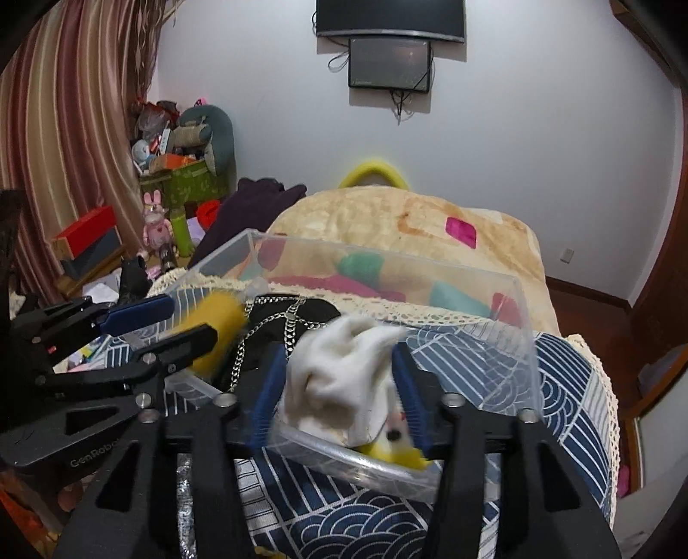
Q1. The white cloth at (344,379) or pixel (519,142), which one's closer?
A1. the white cloth at (344,379)

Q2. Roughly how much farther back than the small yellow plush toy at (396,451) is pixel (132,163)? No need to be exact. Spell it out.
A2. one thousand fifty-seven millimetres

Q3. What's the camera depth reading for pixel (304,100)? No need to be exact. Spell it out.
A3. one thousand one hundred eighty-five millimetres

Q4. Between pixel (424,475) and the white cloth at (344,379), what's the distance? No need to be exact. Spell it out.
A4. sixty millimetres

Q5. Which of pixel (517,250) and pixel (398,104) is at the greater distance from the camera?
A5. pixel (398,104)

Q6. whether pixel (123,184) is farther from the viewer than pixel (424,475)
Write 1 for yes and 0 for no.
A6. 1

